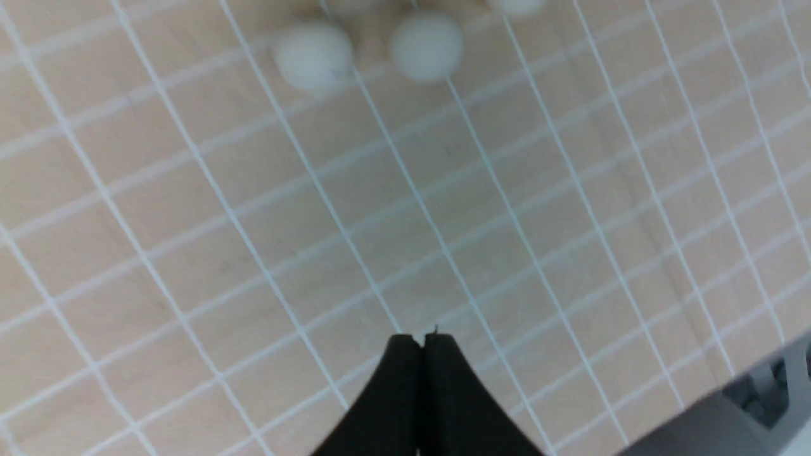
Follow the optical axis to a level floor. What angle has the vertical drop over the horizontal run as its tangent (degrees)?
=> 73 degrees.
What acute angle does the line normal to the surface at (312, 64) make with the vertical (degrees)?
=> 23 degrees.
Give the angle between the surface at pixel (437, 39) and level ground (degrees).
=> 27 degrees.
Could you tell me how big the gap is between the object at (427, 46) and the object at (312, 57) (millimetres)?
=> 24 mm.
